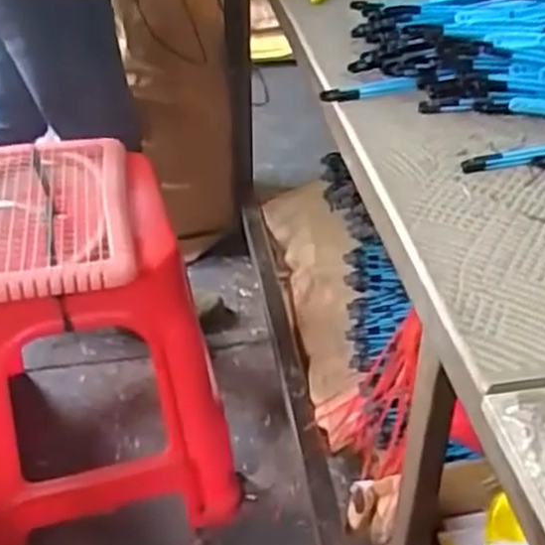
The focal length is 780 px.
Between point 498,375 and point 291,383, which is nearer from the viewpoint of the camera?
point 498,375

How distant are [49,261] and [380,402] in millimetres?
483

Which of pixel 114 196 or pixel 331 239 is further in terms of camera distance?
pixel 331 239

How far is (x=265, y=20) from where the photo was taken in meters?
2.31

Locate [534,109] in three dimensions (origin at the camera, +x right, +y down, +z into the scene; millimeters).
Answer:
(214, -133, 622)

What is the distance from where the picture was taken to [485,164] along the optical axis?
572 millimetres

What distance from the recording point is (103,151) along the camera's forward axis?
1.14 m

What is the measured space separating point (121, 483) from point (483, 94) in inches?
30.08

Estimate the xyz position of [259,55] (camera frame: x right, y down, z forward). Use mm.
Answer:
(-41, -696, 2471)

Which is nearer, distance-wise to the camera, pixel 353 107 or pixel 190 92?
pixel 353 107

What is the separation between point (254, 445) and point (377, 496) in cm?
25.7

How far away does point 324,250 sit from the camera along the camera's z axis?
1.40 metres

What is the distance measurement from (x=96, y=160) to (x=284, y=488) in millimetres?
586

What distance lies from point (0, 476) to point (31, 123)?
1.913 feet

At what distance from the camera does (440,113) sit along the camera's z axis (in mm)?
641

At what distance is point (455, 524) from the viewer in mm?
1064

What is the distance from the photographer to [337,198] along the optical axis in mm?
1504

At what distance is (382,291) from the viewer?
1.25 m

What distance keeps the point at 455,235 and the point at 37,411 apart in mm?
1049

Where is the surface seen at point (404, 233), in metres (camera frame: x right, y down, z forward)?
(0.088, -0.026, 0.515)

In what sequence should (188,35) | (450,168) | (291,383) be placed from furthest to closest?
(188,35), (291,383), (450,168)

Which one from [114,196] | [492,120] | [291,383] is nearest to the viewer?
[492,120]

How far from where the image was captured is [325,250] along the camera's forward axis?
4.584 feet
